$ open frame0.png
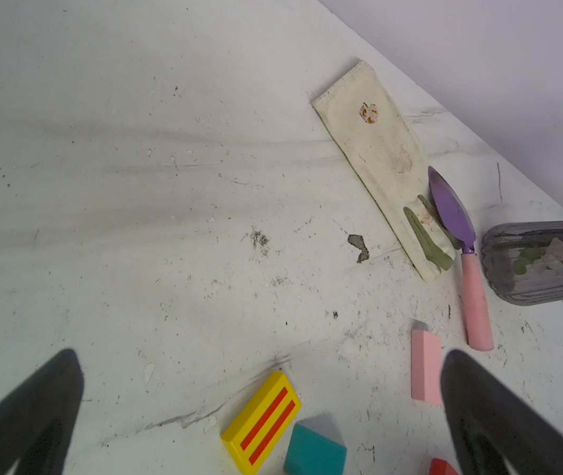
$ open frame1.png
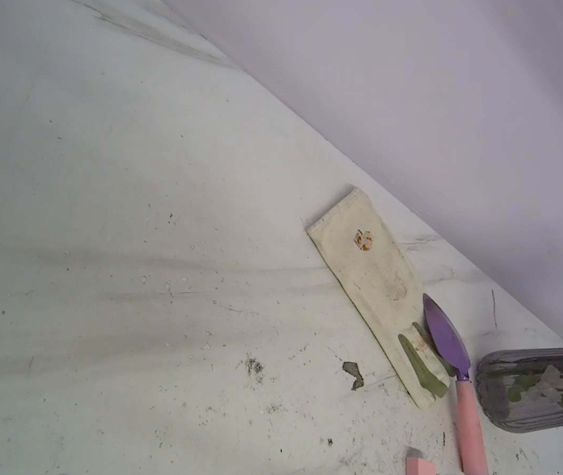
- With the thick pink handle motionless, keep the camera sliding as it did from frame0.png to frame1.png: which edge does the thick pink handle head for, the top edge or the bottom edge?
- the bottom edge
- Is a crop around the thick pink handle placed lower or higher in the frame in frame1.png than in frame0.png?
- lower
